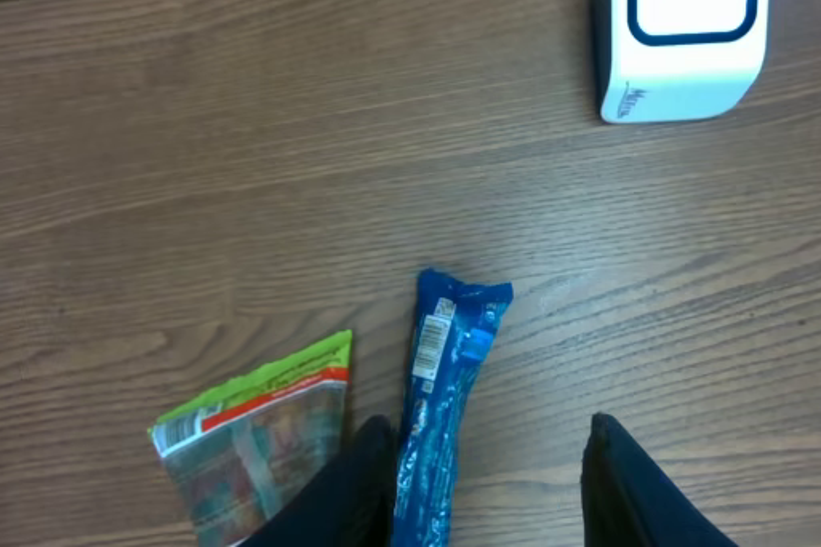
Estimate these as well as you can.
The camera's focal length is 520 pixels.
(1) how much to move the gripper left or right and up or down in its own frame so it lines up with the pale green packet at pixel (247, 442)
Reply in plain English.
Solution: It's 13.4 cm to the left and 15.3 cm down in the gripper's frame.
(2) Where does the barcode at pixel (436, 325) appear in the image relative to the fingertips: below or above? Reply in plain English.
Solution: In the image, the barcode at pixel (436, 325) is above the fingertips.
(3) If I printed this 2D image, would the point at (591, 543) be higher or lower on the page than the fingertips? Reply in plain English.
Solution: The point at (591, 543) is lower in the 2D image.
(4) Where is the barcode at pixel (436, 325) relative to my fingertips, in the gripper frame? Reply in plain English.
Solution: The fingertips will meet the barcode at pixel (436, 325) after a gripper-frame move of 2.6 cm to the left, 9.8 cm down and 18.9 cm forward.
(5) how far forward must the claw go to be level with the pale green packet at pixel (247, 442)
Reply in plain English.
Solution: 15.0 cm from the fingertips.
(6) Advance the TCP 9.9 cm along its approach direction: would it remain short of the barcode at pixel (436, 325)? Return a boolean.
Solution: True
